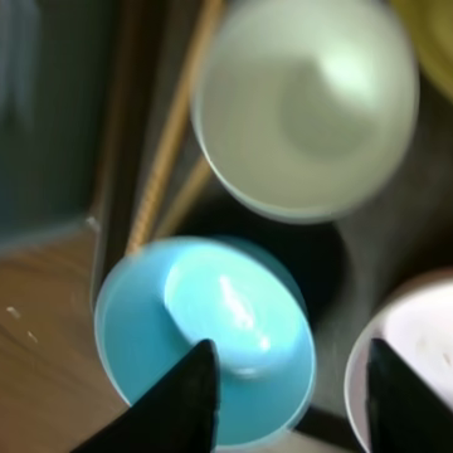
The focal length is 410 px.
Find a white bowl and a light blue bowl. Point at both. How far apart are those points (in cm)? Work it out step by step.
White bowl: at (281, 131), depth ≈ 16.1 cm
Light blue bowl: at (144, 345), depth ≈ 24.5 cm
Difference across the image ≈ 13.7 cm
Depth difference = 24.5 - 16.1 = 8.4 cm
Distance = sqrt(difference across the image^2 + depth difference^2) = sqrt(13.7^2 + 8.4^2) = 16.1 cm
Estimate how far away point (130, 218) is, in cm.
25.4
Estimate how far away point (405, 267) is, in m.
0.228
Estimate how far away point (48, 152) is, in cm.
20.9
